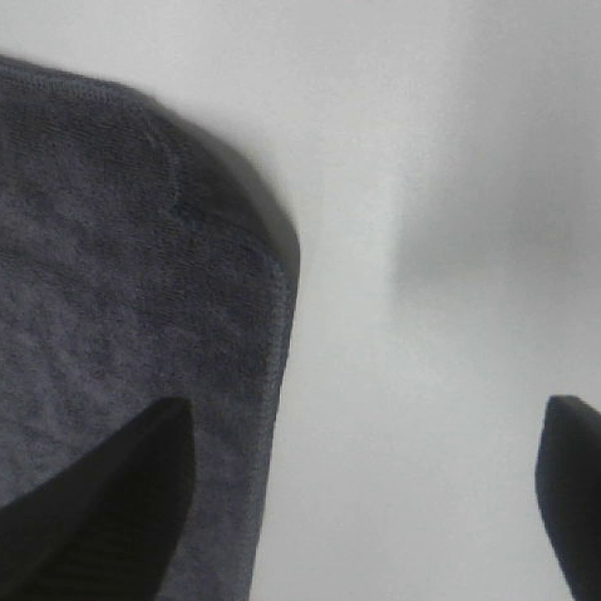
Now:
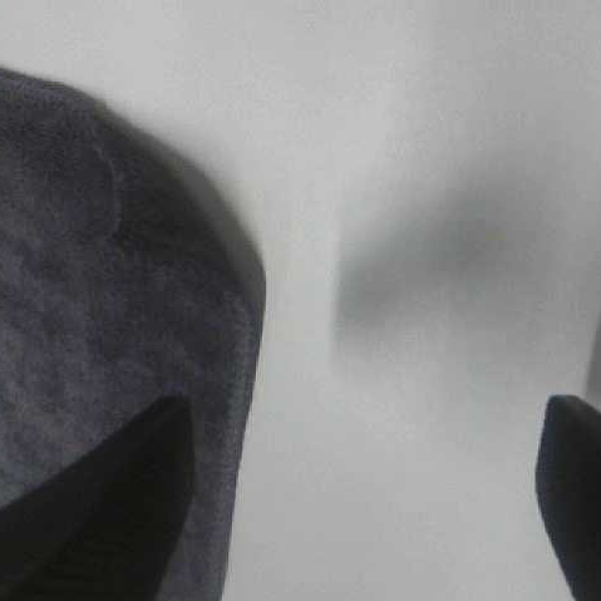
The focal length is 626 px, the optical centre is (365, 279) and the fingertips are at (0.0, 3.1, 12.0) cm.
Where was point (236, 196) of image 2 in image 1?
[274, 177]
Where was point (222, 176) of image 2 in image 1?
[262, 160]
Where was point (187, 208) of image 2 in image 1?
[232, 187]
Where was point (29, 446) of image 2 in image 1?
[79, 411]
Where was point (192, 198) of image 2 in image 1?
[235, 179]
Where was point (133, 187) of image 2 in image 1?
[187, 167]
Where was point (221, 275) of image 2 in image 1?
[263, 243]
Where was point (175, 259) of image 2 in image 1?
[225, 228]
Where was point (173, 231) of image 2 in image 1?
[223, 204]
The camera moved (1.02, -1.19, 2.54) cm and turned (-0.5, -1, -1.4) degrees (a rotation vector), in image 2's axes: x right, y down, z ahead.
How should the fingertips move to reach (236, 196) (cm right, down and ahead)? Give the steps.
Same point in image 1: (274, 177)
Lens distortion: small
Corrected for the turn = (274, 177) rotated by (0.5, 1, 1.4) degrees = (288, 170)
Disparity in x = 288 - 236 = 52 px
Pixels from centre = 288 - 365 = -77 px
Depth = (focal length · move right - pixels from centre · move ahead) / disparity = (626 · 1.02 - (-77) · 2.54) / 52 = (638.52 - (-195.58)) / 52 = 834.1 / 52 = 16.0 cm
Right of the camera = (x - centre x) · depth / focal length = (236 - 365) · 16.0 / 626 = -3.3 cm
Down from the camera = (y - centre y) · depth / focal length = (196 - 279) · 16.0 / 626 = -2.1 cm
From the fingertips = (right, down, depth) - fingertips = (-3.3, -2.1, 16.0) - (0.0, 3.1, 12.0) = (-3.3, -5.2, 4.0) cm
Between the fingers? no
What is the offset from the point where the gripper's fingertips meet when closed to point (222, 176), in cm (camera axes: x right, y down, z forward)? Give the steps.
Same point in image 1: (262, 160)
Lens distortion: small
Corrected for the turn = (262, 160) rotated by (0.5, 1, 1.4) degrees = (276, 152)
Disparity in x = 276 - 222 = 54 px
Pixels from centre = 276 - 365 = -89 px
Depth = (focal length · move right - pixels from centre · move ahead) / disparity = (626 · 1.02 - (-89) · 2.54) / 54 = (638.52 - (-226.06)) / 54 = 864.58 / 54 = 16.0 cm
Right of the camera = (x - centre x) · depth / focal length = (222 - 365) · 16.0 / 626 = -3.7 cm
Down from the camera = (y - centre y) · depth / focal length = (176 - 279) · 16.0 / 626 = -2.6 cm
From the fingertips = (right, down, depth) - fingertips = (-3.7, -2.6, 16.0) - (0.0, 3.1, 12.0) = (-3.7, -5.7, 4.0) cm
Between the fingers? no
